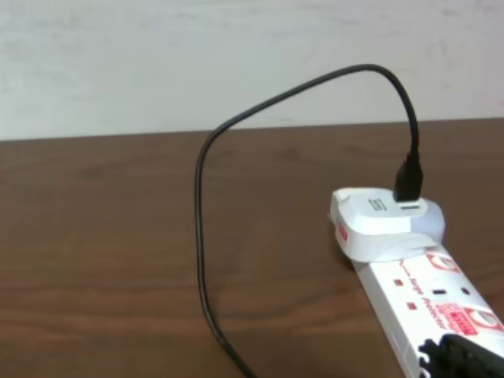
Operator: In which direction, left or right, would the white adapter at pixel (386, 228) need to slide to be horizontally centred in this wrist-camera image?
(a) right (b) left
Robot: (b) left
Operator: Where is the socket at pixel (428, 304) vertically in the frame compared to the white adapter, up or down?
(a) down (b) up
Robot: (a) down
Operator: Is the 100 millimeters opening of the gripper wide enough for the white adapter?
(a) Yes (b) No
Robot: (a) Yes
